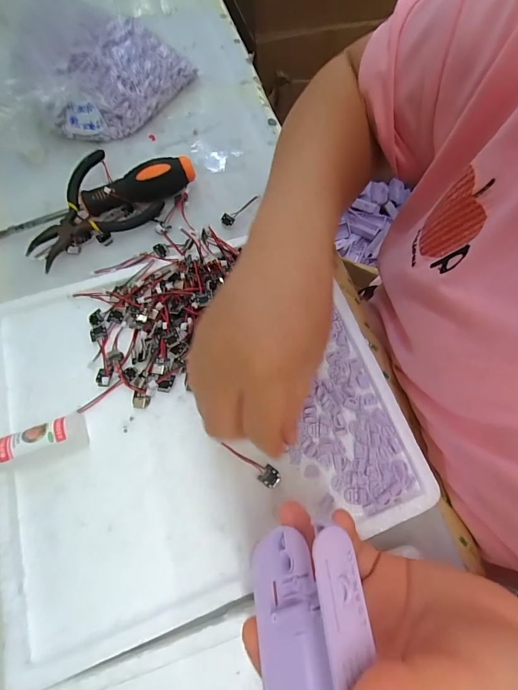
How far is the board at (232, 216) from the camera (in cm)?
34.6
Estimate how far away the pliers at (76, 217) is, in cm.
32.3
